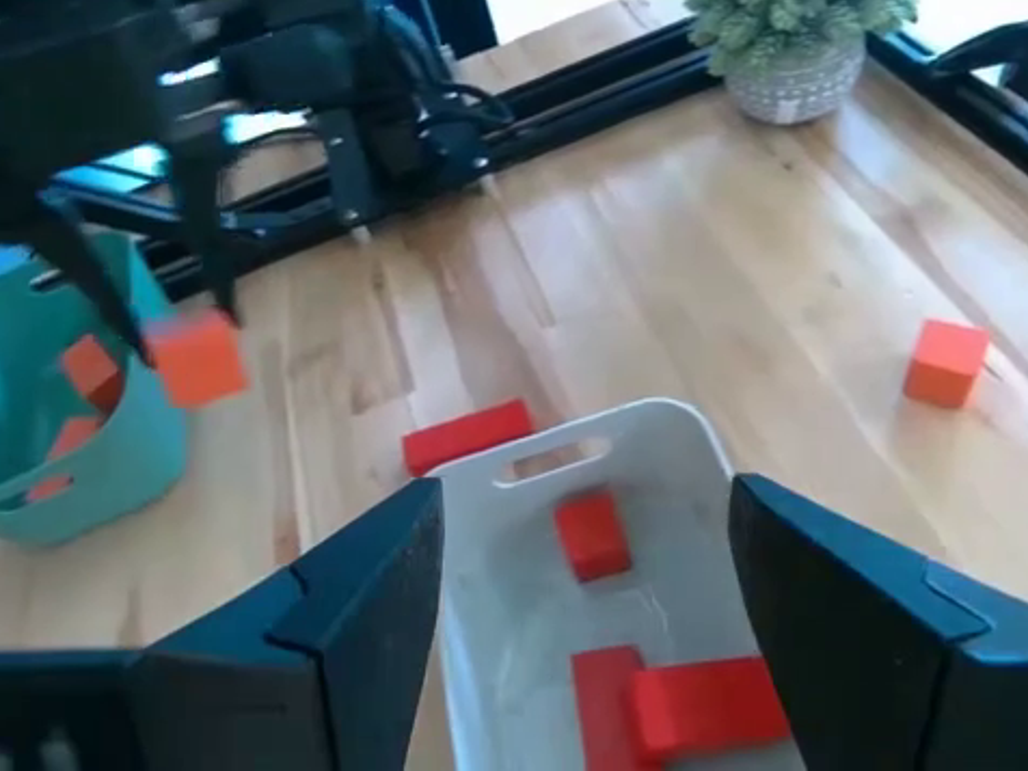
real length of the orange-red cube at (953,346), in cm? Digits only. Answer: 4.2
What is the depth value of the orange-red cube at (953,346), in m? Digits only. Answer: 0.345
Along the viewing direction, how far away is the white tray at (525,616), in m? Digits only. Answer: 0.346
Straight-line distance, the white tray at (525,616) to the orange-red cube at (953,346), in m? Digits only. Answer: 0.251
